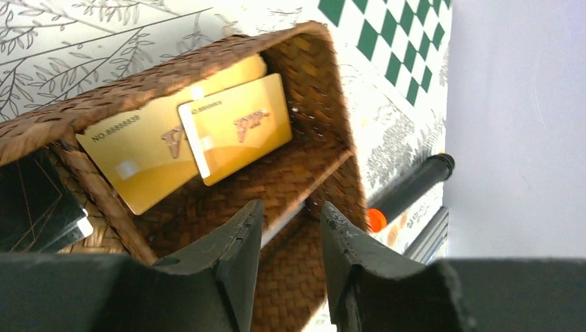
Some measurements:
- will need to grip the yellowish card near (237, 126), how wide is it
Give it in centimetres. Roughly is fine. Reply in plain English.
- The real width of the yellowish card near (237, 126) is roughly 5 cm.
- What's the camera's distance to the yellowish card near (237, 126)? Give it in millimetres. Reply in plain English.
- Along the camera's viewing axis, the yellowish card near (237, 126) is 203 mm out.
